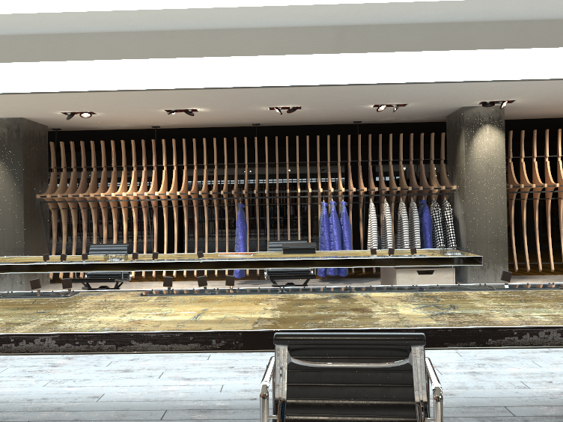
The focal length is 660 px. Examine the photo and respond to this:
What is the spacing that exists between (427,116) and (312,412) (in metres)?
9.87

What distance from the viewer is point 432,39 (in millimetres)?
5526

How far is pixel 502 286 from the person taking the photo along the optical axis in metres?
4.01

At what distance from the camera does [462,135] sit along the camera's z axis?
10.5 meters

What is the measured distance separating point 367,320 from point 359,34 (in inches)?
127

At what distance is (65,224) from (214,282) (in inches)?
116

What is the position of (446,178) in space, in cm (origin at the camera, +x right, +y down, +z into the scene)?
(286, -57, 1155)

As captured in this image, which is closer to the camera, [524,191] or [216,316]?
[216,316]

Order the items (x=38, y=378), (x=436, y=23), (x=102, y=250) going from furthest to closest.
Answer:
1. (x=102, y=250)
2. (x=436, y=23)
3. (x=38, y=378)

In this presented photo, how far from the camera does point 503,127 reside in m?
10.4

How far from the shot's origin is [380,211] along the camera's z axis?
11.8m

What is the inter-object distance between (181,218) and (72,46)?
1320cm

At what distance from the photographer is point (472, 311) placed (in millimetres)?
3193

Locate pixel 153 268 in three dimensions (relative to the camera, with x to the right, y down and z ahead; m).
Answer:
(-1.28, 0.58, 6.63)

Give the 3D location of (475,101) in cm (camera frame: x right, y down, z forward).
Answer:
(289, -163, 991)

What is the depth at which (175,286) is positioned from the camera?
1076 centimetres

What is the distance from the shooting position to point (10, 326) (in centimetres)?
299

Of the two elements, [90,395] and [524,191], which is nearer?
[90,395]

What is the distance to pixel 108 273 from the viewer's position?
794 cm

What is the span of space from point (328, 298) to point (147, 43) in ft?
9.74

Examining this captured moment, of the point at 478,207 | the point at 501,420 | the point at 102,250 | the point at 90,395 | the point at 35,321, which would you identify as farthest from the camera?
the point at 478,207

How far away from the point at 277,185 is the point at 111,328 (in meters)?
8.81

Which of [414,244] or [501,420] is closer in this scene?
[501,420]
